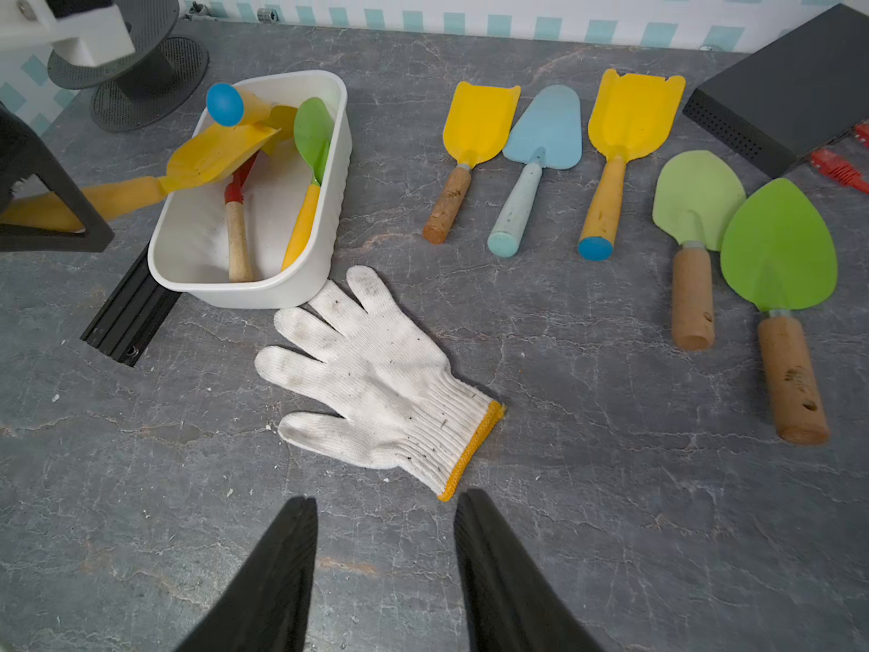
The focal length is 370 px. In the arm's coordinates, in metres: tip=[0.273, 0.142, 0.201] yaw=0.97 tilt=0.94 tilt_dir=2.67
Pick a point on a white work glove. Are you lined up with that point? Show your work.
White work glove: at (417, 422)
Where the gripper would land, going straight down: (434, 517)
Error right in the picture ≈ -0.009 m
Error up in the picture ≈ 0.061 m
Picture right, in the arm's axes = (cos(yaw), sin(yaw)) = (cos(0.97), sin(0.97)) = (0.565, 0.825)
Picture up, in the arm's axes = (-sin(yaw), cos(yaw)) = (-0.825, 0.565)
Move = error right × picture right + error up × picture up = -0.009 × (0.565, 0.825) + 0.061 × (-0.825, 0.565) = (-0.055, 0.027) m
New position = tip + move = (0.273, 0.142) + (-0.055, 0.027) = (0.218, 0.169) m
Distance to move = √((-0.055)² + 0.027²) = 0.061 m
Lined up (within 0.02 m)? 0.061 ≥ 0.02, so no
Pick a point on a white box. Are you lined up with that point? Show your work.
White box: at (189, 240)
Where the gripper would land, going straight down: (434, 517)
Error right in the picture ≈ -0.234 m
Error up in the picture ≈ 0.231 m
Picture right, in the arm's axes = (cos(yaw), sin(yaw)) = (cos(0.97), sin(0.97)) = (0.565, 0.825)
Picture up, in the arm's axes = (-sin(yaw), cos(yaw)) = (-0.825, 0.565)
Move = error right × picture right + error up × picture up = -0.234 × (0.565, 0.825) + 0.231 × (-0.825, 0.565) = (-0.323, -0.063) m
New position = tip + move = (0.273, 0.142) + (-0.323, -0.063) = (-0.050, 0.079) m
Distance to move = √((-0.323)² + (-0.063)²) = 0.329 m
Lined up (within 0.02 m)? 0.329 ≥ 0.02, so no
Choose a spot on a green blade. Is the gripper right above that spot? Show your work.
Green blade: at (779, 268)
Where the gripper would land, going straight down: (434, 517)
Error right in the picture ≈ 0.279 m
Error up in the picture ≈ 0.164 m
Picture right, in the arm's axes = (cos(yaw), sin(yaw)) = (cos(0.97), sin(0.97)) = (0.565, 0.825)
Picture up, in the arm's axes = (-sin(yaw), cos(yaw)) = (-0.825, 0.565)
Move = error right × picture right + error up × picture up = 0.279 × (0.565, 0.825) + 0.164 × (-0.825, 0.565) = (0.022, 0.323) m
New position = tip + move = (0.273, 0.142) + (0.022, 0.323) = (0.295, 0.465) m
Distance to move = √(0.022² + 0.323²) = 0.324 m
Lined up (within 0.02 m)? 0.324 ≥ 0.02, so no
